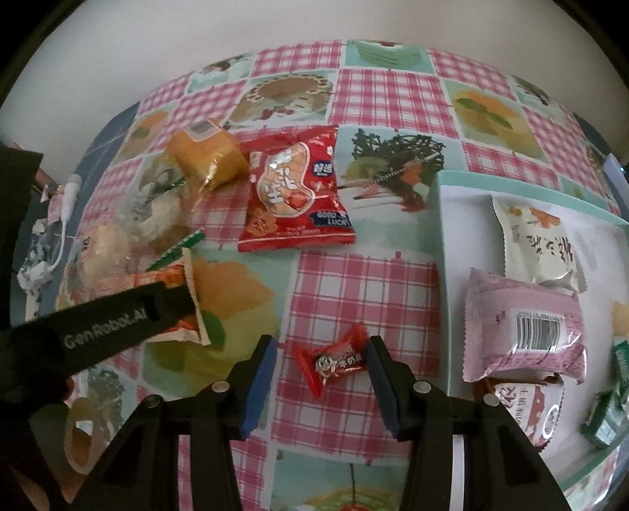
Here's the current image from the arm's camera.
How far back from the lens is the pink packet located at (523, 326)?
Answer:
The depth is 8.0 cm.
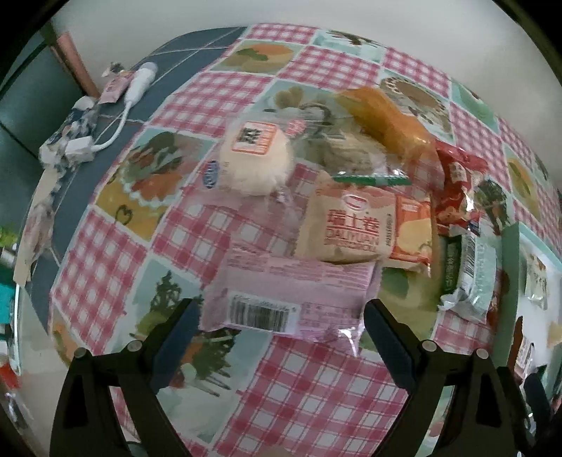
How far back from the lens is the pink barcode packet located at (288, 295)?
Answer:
The depth is 11.0 cm.
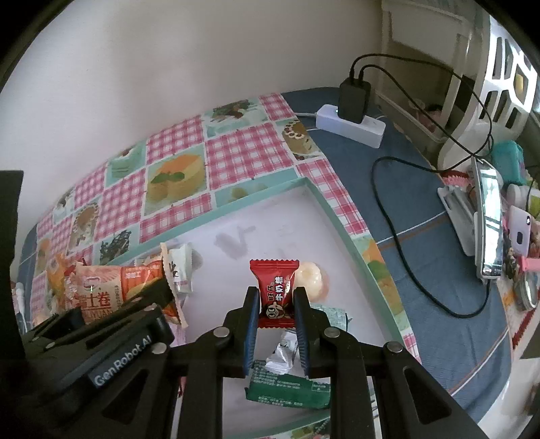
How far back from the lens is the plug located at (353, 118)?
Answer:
The depth is 26.5 cm.
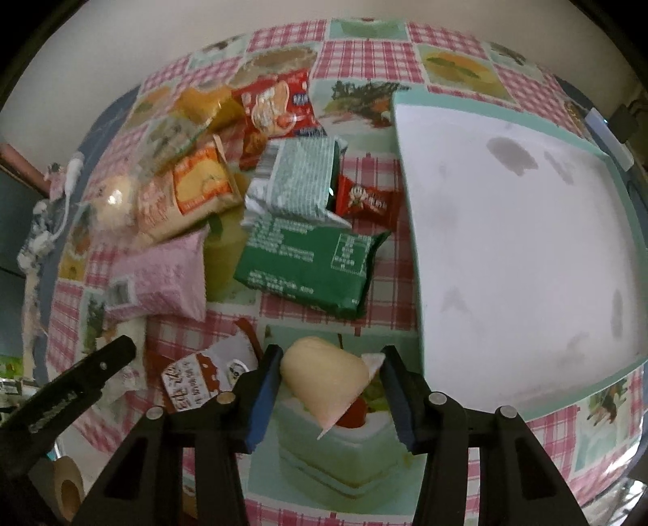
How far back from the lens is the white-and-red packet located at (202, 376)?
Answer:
The depth is 11.8 cm.
